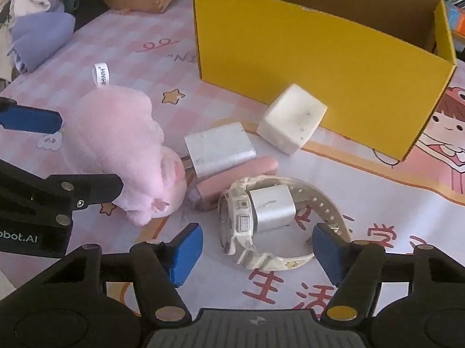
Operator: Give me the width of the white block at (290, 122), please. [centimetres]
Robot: 4.3cm.
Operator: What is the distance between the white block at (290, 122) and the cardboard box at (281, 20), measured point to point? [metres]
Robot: 0.087m.
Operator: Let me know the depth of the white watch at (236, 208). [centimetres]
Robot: 17.7cm.
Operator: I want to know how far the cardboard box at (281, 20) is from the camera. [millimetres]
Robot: 221mm.
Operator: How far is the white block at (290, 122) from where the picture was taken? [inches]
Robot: 9.6in.
